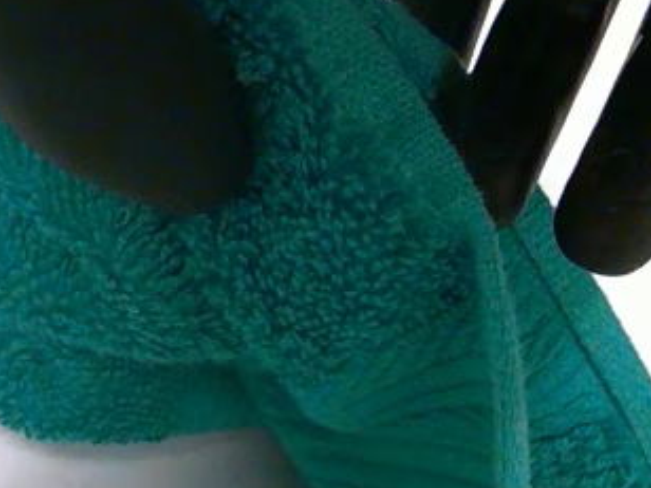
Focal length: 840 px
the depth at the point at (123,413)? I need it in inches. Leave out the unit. 6.6
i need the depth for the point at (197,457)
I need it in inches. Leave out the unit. 6.9
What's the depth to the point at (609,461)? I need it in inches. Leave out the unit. 6.9
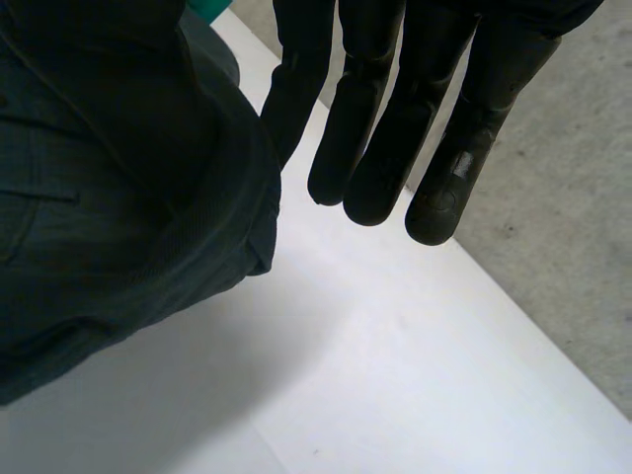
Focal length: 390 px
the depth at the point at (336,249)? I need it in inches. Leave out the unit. 15.0
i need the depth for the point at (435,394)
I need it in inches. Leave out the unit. 12.5
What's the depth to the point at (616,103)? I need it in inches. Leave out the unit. 20.7
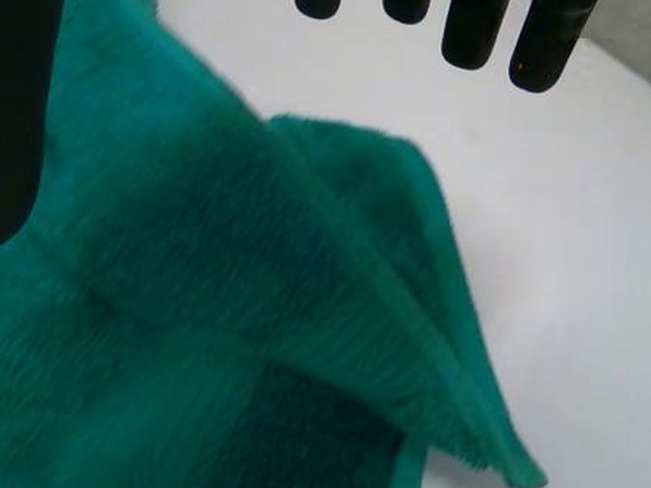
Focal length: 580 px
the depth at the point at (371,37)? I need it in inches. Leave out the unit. 16.0
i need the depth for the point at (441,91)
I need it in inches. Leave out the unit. 15.5
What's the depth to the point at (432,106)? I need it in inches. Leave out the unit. 14.8
